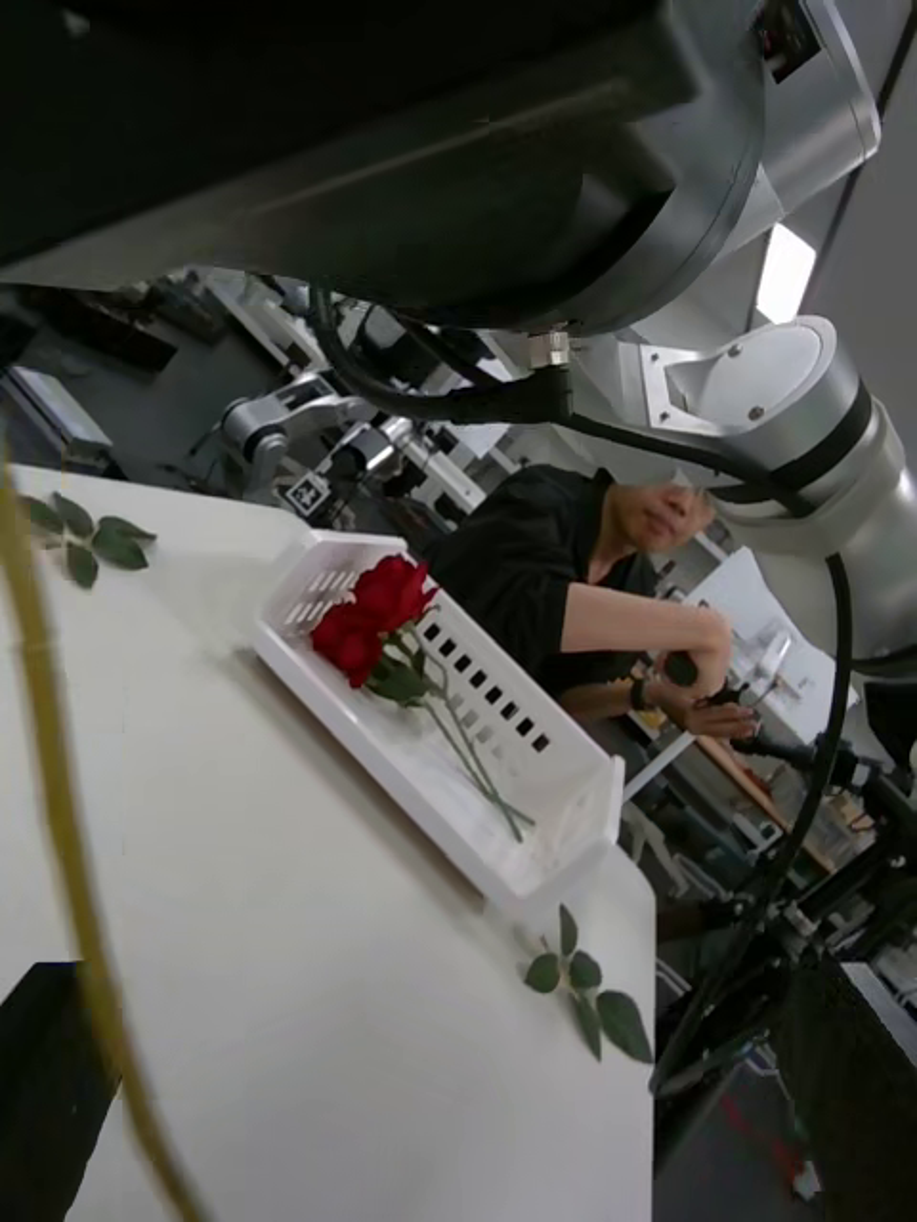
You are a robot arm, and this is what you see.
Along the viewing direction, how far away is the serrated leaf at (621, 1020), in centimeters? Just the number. 62.4
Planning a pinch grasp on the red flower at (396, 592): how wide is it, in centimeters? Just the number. 7.6
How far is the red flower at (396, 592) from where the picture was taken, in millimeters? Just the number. 702
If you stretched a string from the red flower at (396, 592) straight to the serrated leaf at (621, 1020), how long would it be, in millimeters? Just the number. 418
